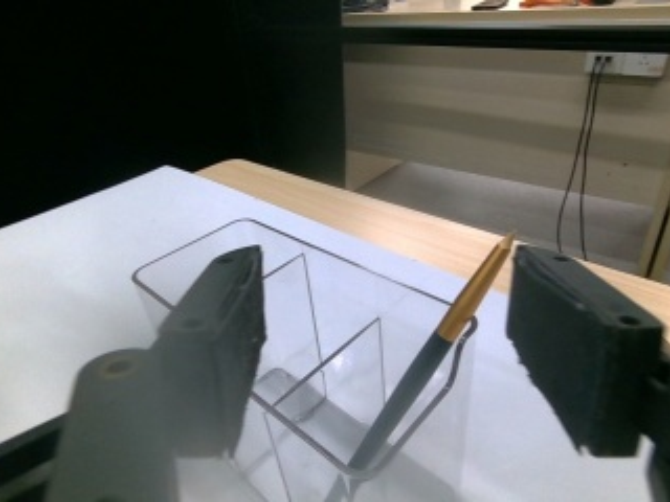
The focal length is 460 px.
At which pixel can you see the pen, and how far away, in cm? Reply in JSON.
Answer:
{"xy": [428, 367], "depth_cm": 14.9}

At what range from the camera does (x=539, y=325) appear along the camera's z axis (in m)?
0.088

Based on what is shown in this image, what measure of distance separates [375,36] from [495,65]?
404 millimetres

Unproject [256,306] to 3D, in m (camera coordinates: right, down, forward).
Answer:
(-0.016, 0.011, 0.092)

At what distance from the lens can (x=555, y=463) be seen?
202mm

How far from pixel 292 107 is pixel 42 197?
681 mm

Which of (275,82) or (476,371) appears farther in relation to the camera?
(275,82)

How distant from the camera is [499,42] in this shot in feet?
2.980

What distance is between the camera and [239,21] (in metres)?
1.261

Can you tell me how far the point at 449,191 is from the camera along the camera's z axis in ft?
6.242

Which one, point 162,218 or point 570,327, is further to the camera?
point 162,218

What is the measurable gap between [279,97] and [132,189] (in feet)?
2.868

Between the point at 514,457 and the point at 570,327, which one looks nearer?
the point at 570,327

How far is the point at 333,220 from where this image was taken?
0.468m

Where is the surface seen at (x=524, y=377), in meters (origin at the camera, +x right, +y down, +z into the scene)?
(0.104, 0.069, 0.245)

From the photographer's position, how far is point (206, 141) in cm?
130.2

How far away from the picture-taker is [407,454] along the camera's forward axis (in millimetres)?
131

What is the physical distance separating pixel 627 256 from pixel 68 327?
1486mm
